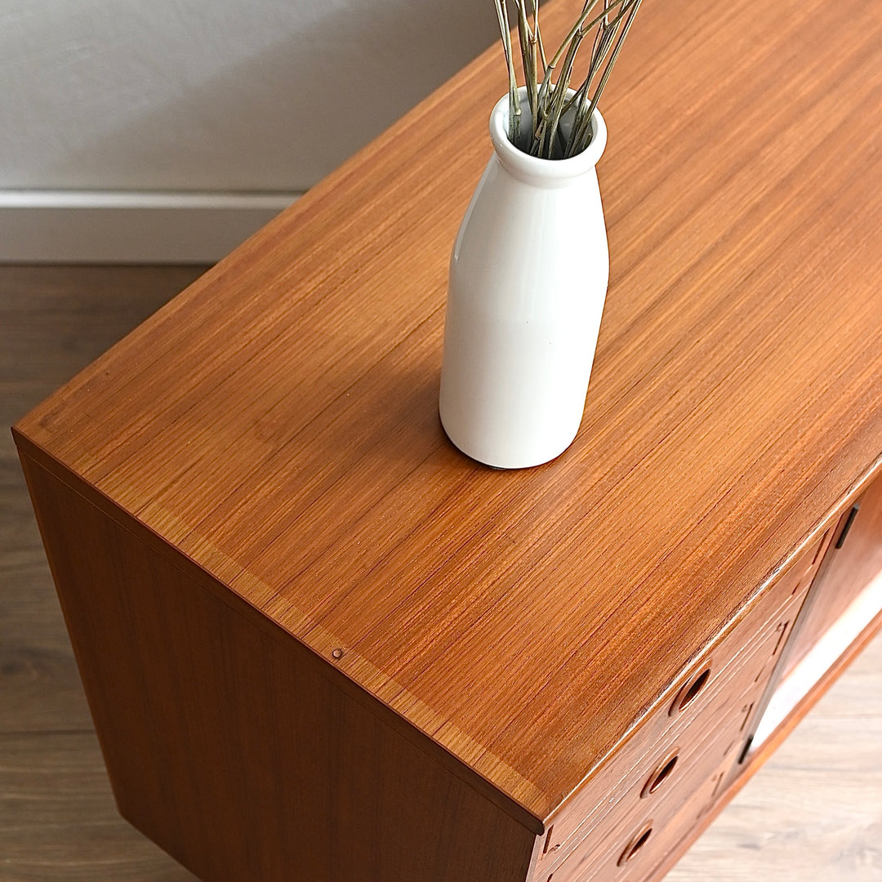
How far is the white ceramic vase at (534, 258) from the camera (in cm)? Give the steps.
Edges: (595, 109), (538, 465)
True span ≈ 20.8 cm
Apparent span = √((595 - 538)² + (465 - 109)²) = 361 px
Focal length ≈ 2020 px
Depth = focal length · true span / apparent span = 2020 · 20.8 / 361 = 116.4 cm
